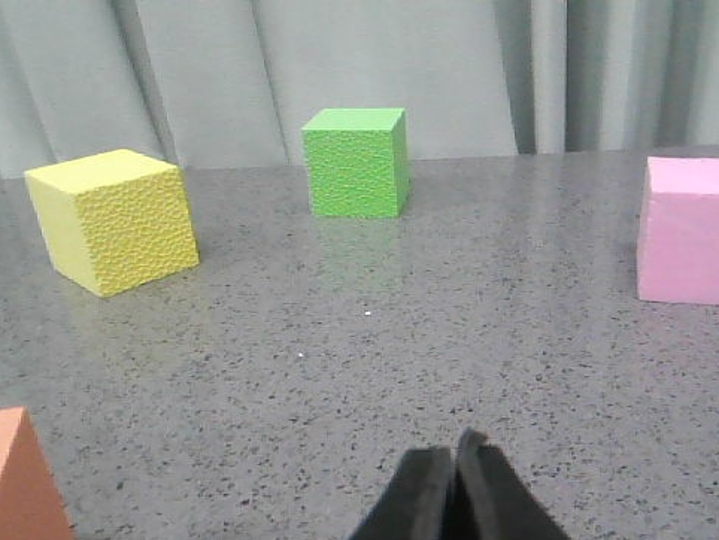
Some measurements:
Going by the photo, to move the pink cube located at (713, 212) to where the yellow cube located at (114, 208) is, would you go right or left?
left
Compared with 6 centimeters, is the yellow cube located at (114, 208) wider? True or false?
True.
